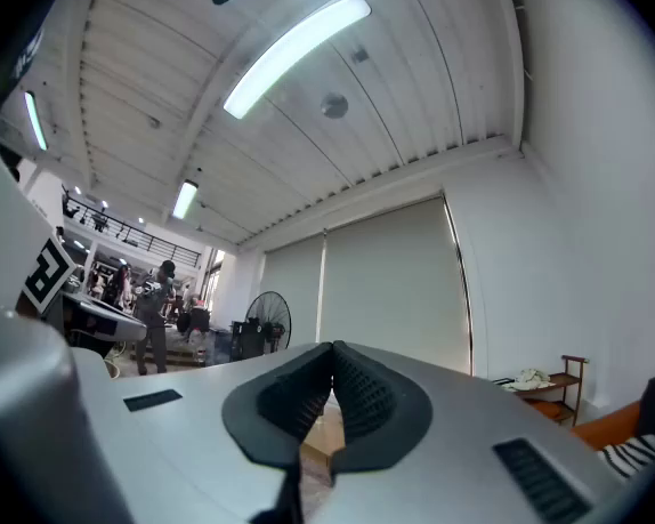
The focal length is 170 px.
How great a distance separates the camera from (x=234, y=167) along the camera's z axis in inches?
84.27

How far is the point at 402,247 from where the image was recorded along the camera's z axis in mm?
2045

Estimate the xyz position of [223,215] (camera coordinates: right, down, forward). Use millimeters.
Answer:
(-2221, -966, 3298)

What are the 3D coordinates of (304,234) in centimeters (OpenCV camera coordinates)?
(-44.3, -51.6, 322.7)

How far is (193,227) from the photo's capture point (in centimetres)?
370.8

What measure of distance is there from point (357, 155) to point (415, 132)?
2.481ft

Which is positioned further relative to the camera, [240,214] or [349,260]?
[240,214]

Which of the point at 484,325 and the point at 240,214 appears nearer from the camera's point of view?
the point at 484,325

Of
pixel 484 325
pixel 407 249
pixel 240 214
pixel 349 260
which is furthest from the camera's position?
pixel 240 214

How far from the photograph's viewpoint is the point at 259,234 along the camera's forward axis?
3939 mm

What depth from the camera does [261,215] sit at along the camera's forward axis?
10.828 feet

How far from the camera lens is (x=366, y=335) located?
1998 millimetres

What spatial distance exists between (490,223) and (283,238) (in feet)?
11.116

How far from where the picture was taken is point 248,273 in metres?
4.030

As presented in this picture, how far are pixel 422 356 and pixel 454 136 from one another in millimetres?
2514

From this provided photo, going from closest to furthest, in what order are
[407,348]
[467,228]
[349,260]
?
[467,228], [407,348], [349,260]

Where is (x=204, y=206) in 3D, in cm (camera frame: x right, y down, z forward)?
(-248.7, -109.4, 299.6)

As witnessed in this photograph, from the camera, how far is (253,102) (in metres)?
0.987

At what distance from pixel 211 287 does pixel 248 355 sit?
5.649 metres

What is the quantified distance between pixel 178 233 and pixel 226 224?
132.3 centimetres

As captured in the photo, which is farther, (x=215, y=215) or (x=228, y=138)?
(x=215, y=215)

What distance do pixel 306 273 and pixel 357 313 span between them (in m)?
1.213

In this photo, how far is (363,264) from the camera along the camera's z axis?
233.5cm
